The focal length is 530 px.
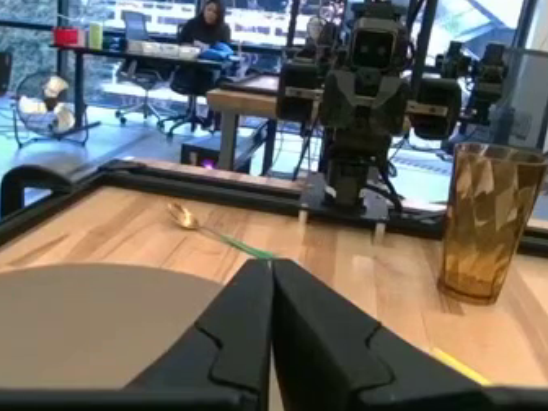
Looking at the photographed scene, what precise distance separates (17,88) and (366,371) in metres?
4.991

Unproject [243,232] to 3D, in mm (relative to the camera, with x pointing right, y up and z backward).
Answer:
(-41, -35, -687)

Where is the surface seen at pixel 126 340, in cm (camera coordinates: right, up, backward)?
(-12.1, -10.9, -42.2)

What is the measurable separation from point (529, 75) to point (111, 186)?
10.612 feet

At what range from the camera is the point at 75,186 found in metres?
0.706

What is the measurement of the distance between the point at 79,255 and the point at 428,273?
1.312ft

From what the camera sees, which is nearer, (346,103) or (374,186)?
(346,103)

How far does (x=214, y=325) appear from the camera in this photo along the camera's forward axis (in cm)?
7.5

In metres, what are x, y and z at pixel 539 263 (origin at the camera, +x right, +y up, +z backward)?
(0.341, -0.075, -0.719)

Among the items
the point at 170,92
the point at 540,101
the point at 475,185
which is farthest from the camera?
the point at 170,92

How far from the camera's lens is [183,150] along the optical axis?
2.743 m

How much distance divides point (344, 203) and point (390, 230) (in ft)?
0.241

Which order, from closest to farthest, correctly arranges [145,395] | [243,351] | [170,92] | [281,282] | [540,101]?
[145,395] < [243,351] < [281,282] < [540,101] < [170,92]

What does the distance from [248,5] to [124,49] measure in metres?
1.200

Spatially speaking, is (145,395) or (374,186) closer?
(145,395)

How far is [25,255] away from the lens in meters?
0.538

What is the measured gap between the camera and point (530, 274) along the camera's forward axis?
0.678 m

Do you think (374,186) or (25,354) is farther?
(374,186)

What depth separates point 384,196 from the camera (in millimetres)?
784

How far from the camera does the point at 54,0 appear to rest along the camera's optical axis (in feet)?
14.150

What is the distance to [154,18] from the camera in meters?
4.326

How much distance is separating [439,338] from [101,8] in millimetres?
4541

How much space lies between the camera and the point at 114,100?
165.41 inches
